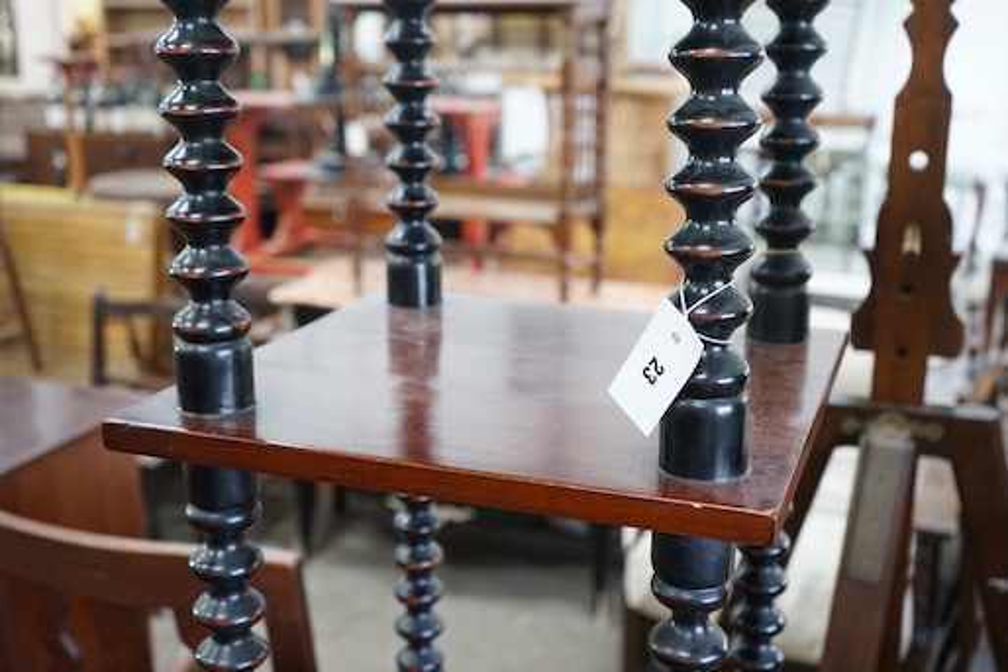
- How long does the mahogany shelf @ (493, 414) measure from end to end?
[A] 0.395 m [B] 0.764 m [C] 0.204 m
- A
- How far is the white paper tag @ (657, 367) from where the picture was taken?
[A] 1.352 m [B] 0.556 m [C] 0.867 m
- C
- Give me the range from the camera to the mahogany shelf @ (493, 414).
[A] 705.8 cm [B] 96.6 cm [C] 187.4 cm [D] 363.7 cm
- B
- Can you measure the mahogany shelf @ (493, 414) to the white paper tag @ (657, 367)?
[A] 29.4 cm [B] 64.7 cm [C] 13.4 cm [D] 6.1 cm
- C
